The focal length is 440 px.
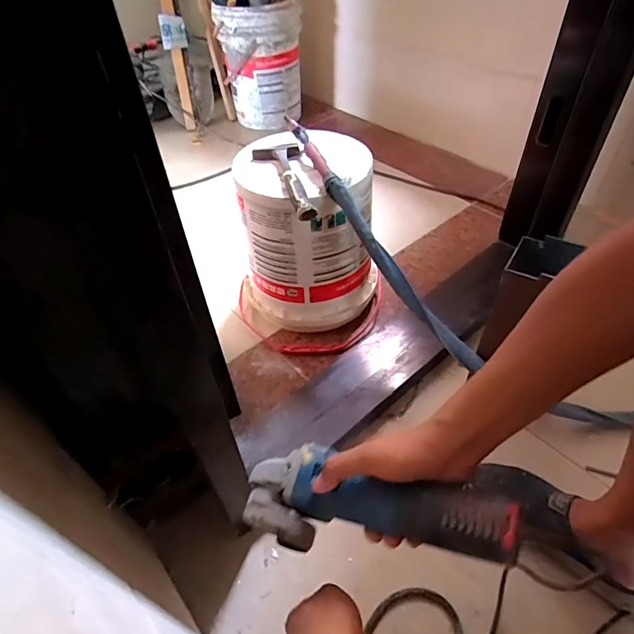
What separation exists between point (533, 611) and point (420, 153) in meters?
1.299

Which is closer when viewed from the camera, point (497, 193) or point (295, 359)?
point (295, 359)

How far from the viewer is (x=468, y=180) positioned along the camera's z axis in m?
1.359

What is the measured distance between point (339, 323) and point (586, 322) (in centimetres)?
66.0

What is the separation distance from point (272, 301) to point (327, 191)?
1.025 ft

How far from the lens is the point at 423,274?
44.43 inches

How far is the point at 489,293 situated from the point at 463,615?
24.70 inches

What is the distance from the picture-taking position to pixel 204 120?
1.781 meters

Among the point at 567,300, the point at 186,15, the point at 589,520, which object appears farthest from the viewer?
the point at 186,15

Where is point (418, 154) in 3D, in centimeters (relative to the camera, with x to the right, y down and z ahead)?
(34.2, -54.7, 148.4)

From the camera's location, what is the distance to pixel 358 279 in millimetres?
957

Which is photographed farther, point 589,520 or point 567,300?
point 589,520

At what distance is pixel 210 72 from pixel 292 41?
39.4 centimetres

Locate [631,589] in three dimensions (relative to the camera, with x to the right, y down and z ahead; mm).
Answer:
(427, 369, 600)

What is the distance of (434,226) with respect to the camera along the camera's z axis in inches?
50.82

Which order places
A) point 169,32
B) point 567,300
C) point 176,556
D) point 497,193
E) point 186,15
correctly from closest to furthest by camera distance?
point 567,300 → point 176,556 → point 497,193 → point 169,32 → point 186,15

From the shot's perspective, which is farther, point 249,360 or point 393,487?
point 249,360

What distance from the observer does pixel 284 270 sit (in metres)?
0.903

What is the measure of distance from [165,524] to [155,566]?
0.202ft

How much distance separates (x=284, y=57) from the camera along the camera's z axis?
1605mm

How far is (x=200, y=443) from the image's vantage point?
59.5cm

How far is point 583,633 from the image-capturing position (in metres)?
0.602

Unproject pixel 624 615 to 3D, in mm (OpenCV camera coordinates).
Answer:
(425, 412, 611)
